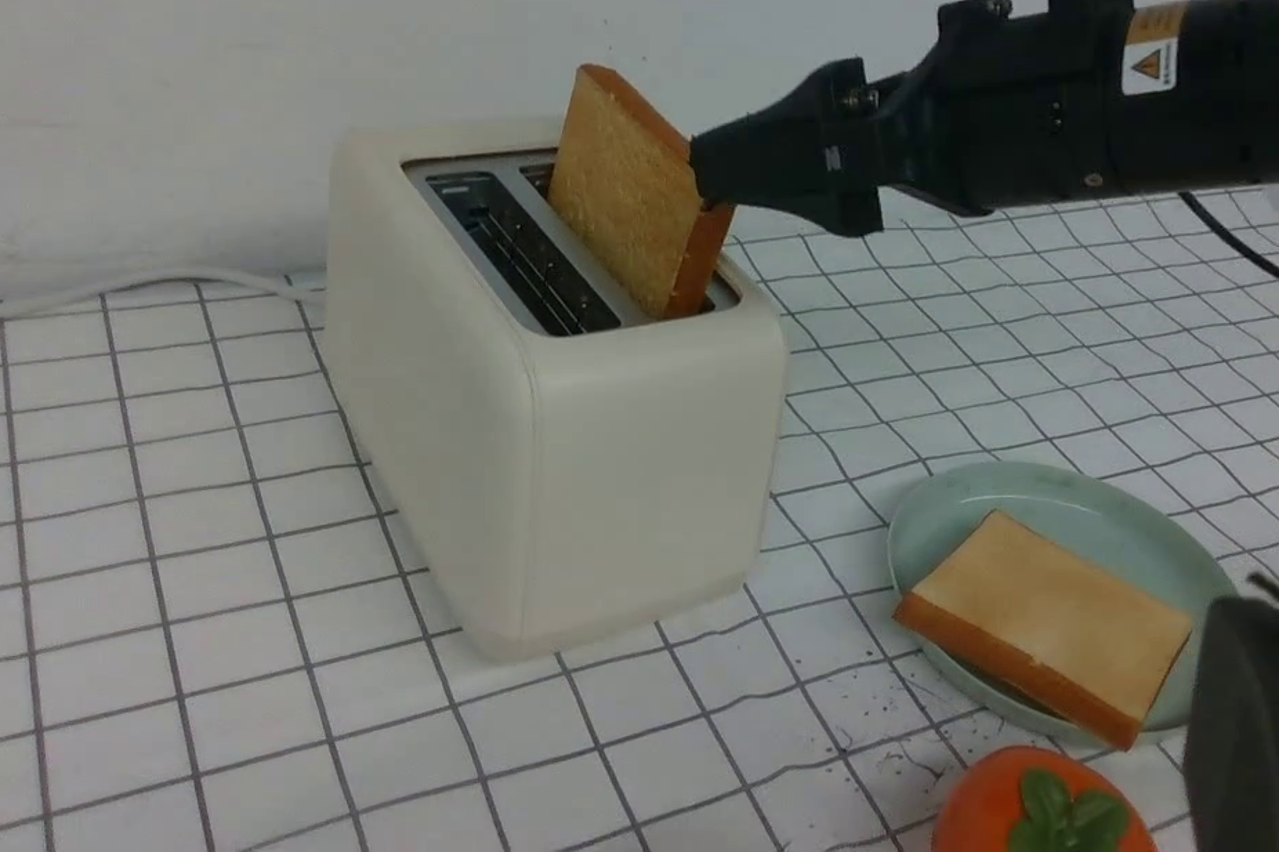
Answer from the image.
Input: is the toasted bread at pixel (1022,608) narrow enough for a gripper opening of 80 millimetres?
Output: No
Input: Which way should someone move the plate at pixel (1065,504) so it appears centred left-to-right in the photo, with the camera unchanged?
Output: Left
